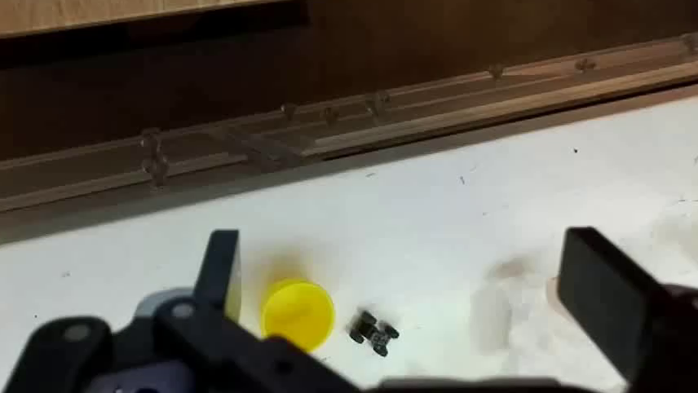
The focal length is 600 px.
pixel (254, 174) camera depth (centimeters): 49.0
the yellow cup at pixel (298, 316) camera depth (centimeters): 48.7
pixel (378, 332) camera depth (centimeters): 50.8
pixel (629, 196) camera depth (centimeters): 58.2
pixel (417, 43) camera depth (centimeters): 139.1
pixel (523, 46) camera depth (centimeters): 148.7
